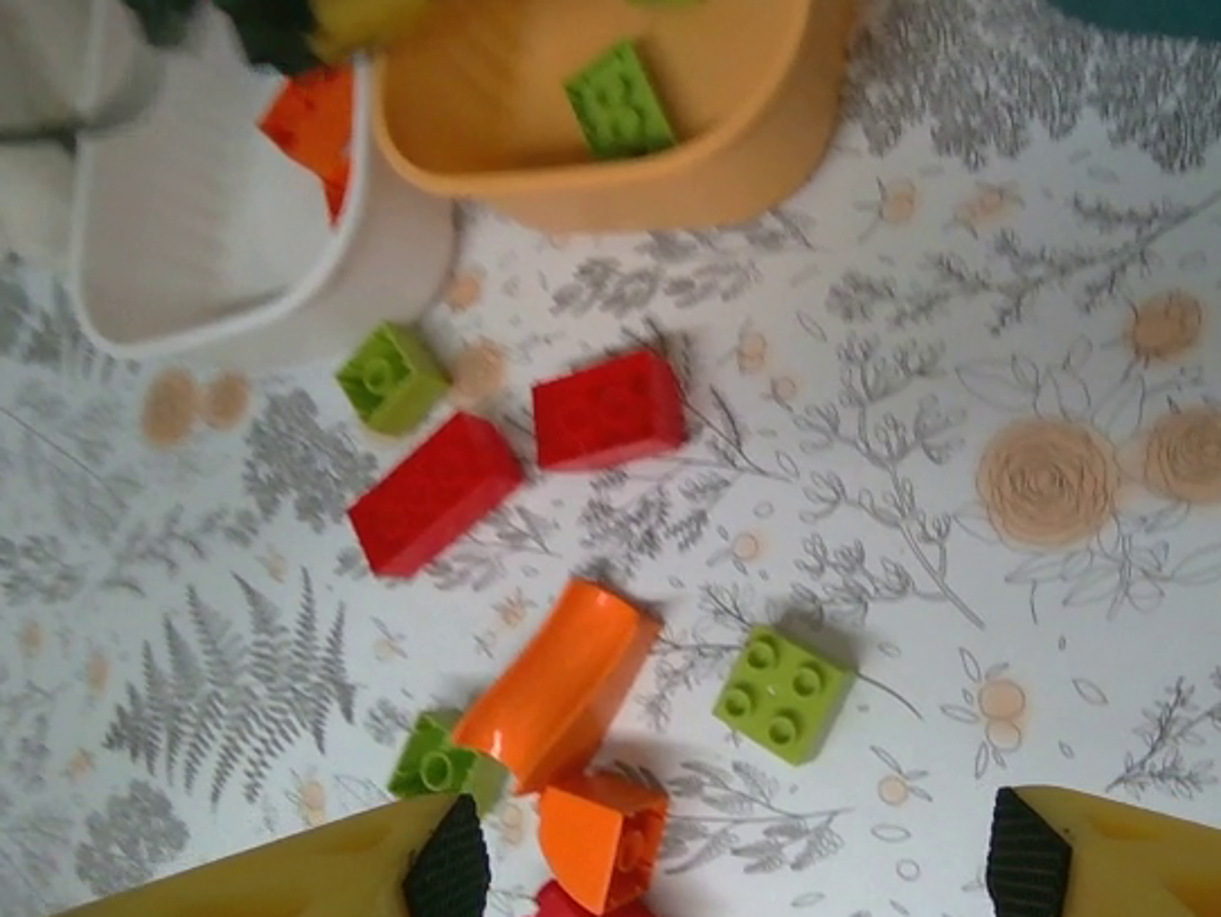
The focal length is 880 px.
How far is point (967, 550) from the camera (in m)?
0.266
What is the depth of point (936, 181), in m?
0.289
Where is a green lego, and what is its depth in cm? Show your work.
Pixel: (782, 692)
Edges: (732, 671), (833, 722)
Apparent size = sqrt((833 - 732)^2 + (722 - 671)^2) = 113 px
Actual size ≈ 3.4 cm
Depth = focal length * actual size / apparent size = 880 * 3.4 / 113 = 26.5 cm
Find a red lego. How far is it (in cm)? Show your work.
Pixel: (462, 472)
Edges: (368, 555), (502, 438)
Apparent size = sqrt((502 - 368)^2 + (555 - 438)^2) = 178 px
Actual size ≈ 6.8 cm
Depth = focal length * actual size / apparent size = 880 * 6.8 / 178 = 33.6 cm
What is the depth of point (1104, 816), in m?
0.081
